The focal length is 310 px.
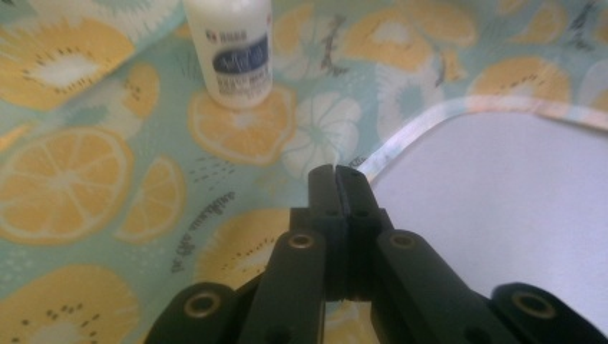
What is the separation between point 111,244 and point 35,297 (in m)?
0.023

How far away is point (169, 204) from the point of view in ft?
0.372

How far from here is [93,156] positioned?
117mm

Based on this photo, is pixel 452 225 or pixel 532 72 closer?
pixel 452 225

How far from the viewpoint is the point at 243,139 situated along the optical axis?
0.139 metres

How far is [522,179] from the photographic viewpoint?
15.5 centimetres

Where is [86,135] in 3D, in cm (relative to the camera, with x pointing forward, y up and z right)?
(12.4, 1.5, -8.7)

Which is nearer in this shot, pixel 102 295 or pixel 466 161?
pixel 102 295

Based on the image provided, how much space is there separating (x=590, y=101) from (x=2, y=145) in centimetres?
27.8

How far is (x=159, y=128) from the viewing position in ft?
0.441

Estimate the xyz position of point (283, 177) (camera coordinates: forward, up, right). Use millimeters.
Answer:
(131, -2, -9)

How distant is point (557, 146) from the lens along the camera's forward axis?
16.7 cm

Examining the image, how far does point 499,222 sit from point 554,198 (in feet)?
0.117

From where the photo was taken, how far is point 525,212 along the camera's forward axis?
0.480 ft

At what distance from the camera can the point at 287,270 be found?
2.49 inches

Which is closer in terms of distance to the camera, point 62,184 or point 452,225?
point 62,184
